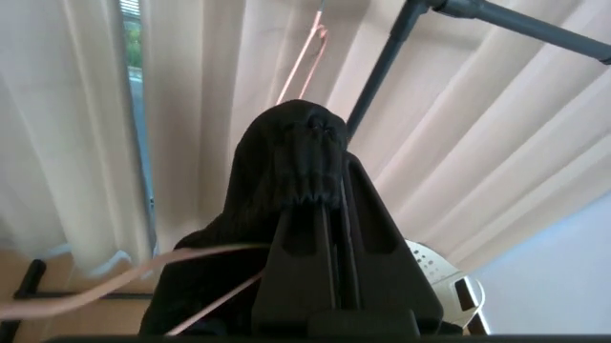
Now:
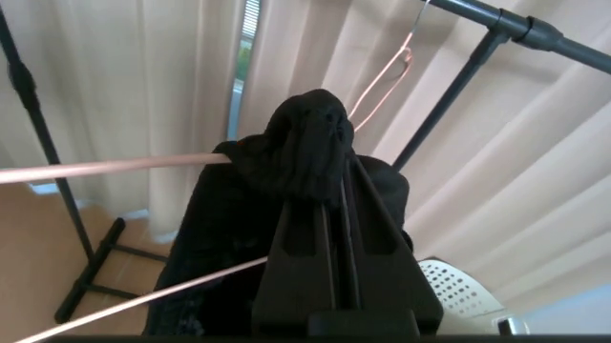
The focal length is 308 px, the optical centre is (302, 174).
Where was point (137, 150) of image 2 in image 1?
[35, 181]
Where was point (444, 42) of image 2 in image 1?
[364, 17]
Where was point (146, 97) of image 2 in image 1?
[25, 119]
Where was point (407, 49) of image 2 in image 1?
[320, 26]
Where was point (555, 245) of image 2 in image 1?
[495, 204]
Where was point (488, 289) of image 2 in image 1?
[442, 255]
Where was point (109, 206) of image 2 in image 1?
[18, 249]
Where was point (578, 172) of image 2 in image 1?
[508, 135]
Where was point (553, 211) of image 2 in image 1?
[490, 174]
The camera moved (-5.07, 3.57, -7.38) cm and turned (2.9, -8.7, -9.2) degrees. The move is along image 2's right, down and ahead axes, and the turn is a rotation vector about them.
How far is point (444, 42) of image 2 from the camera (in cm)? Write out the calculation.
In image 1: (364, 17)
Lens distortion: small
Corrected for the turn = (364, 17) rotated by (-2.9, 8.7, 9.2) degrees = (437, 45)
Shift in x = 437 - 444 = -7 px, too small to triangulate
Estimated depth ≈ 57.9 cm
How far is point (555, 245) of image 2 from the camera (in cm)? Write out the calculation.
In image 1: (495, 204)
Lens distortion: small
Corrected for the turn = (495, 204) rotated by (-2.9, 8.7, 9.2) degrees = (560, 263)
Shift in y = 263 - 245 = 18 px
Pixels from centre = 263 - 174 = 89 px
Depth = (focal length × move down - pixels from centre × move ahead) / shift = (308 × 3.57 - 89 × (-7.38)) / 18 = (1099.56 - (-656.82)) / 18 = 1756.38 / 18 = 97.6 cm
